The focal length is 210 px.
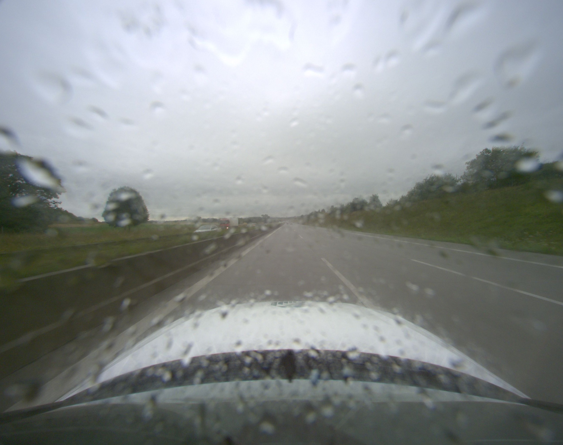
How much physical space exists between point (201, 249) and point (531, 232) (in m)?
20.2

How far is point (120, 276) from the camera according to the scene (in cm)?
381

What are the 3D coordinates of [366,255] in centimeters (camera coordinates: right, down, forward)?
(371, 154, 959)

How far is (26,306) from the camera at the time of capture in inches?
95.8

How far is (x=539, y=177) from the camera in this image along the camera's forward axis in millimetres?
21284

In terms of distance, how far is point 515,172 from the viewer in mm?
23415

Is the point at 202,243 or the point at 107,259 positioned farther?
the point at 202,243

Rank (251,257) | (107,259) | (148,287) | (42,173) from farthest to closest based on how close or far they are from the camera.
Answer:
(42,173)
(251,257)
(148,287)
(107,259)

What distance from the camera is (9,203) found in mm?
27643

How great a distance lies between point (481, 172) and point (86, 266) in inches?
1579

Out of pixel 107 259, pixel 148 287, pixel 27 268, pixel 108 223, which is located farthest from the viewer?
pixel 108 223

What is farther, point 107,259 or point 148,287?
point 148,287

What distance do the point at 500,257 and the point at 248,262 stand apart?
10224 mm

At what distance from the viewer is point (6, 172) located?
31.3 metres

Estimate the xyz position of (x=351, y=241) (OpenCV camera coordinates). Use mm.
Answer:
(5164, 1549, 16583)

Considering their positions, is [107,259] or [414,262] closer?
[107,259]

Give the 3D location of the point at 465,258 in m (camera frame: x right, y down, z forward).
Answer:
(7.21, 1.47, 8.45)

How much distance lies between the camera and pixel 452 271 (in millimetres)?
6254

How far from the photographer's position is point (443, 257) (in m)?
8.79

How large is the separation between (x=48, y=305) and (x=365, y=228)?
35.7 meters

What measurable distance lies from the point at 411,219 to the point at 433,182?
15006 millimetres

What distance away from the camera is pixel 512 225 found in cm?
1590

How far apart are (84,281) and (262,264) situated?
5.07 meters
